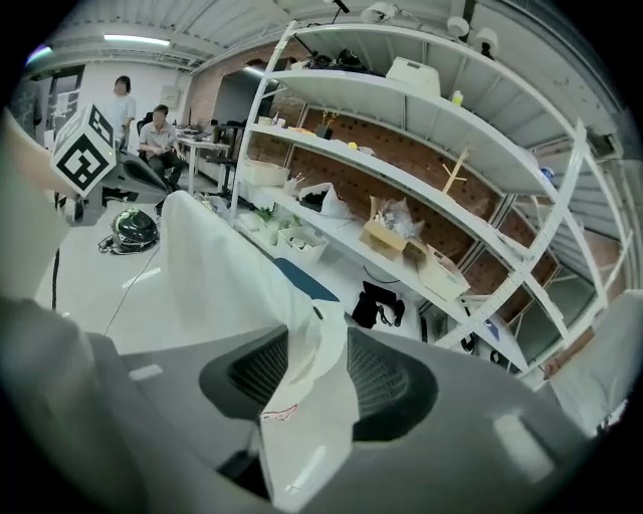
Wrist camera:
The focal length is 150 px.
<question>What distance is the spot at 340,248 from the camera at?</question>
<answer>Roughly 1564 millimeters.</answer>
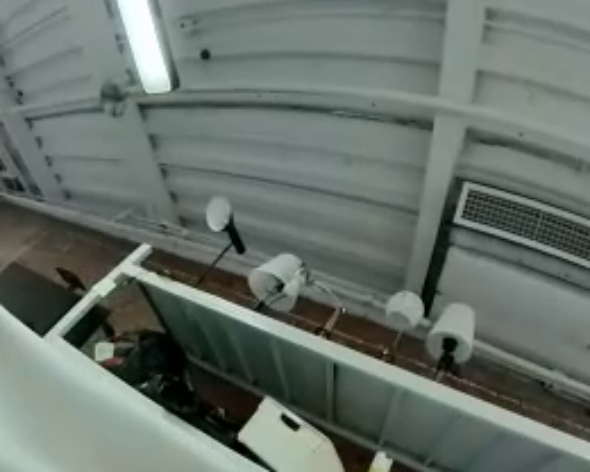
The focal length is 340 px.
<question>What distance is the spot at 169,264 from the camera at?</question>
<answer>Roughly 2406 millimeters.</answer>
